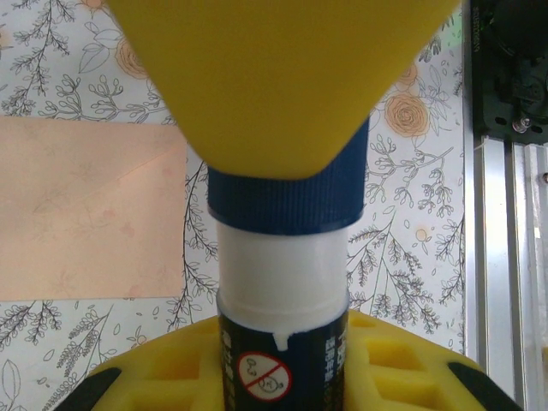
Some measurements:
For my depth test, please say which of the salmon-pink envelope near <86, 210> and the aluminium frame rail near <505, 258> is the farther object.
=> The aluminium frame rail.
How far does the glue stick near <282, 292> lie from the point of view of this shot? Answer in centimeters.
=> 5.2 centimeters.
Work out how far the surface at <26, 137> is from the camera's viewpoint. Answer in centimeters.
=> 20.5 centimeters.
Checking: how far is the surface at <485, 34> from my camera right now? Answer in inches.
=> 11.3 inches.
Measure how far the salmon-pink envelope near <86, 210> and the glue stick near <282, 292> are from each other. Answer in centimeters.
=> 19.2 centimeters.
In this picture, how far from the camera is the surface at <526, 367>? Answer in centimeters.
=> 24.1 centimeters.
